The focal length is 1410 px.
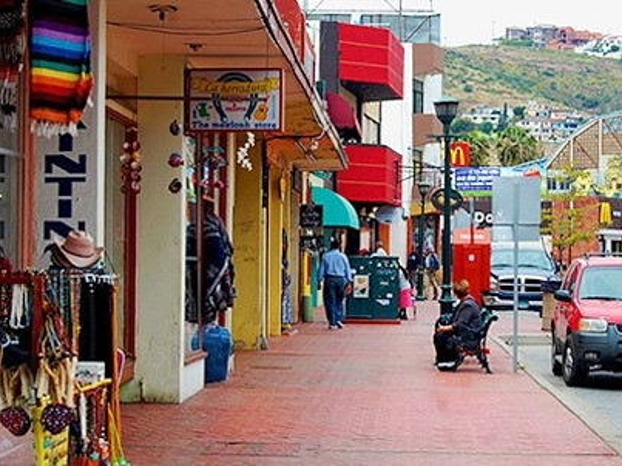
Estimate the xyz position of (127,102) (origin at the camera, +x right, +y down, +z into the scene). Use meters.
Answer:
(-1.94, -1.38, 14.98)

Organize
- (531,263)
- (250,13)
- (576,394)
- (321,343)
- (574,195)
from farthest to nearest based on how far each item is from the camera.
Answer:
(574,195) > (531,263) > (321,343) > (576,394) > (250,13)

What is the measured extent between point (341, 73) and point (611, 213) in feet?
102

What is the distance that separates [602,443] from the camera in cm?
1253

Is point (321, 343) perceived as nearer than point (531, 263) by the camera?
Yes

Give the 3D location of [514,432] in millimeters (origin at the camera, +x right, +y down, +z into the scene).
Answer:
(1926, 1890, 13275)

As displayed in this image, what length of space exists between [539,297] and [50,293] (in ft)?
109

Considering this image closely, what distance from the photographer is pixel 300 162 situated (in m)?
29.9

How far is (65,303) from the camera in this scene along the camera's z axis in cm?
780

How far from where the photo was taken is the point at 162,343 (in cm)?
1495

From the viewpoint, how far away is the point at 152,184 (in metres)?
14.9

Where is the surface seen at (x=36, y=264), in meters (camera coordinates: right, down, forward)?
(-1.94, 0.22, 10.05)

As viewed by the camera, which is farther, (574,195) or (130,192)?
(574,195)

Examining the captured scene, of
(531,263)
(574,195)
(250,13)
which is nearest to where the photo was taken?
(250,13)

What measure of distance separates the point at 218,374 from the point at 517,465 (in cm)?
665

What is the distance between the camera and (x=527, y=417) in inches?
570

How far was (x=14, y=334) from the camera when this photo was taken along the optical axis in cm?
750

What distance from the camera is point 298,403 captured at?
50.7 feet

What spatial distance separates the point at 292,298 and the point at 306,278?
269 centimetres

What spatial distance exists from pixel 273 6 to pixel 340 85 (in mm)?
29093

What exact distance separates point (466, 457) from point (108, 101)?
17.1 feet

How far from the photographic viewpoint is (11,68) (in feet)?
27.5

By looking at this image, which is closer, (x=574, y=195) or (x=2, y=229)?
(x=2, y=229)
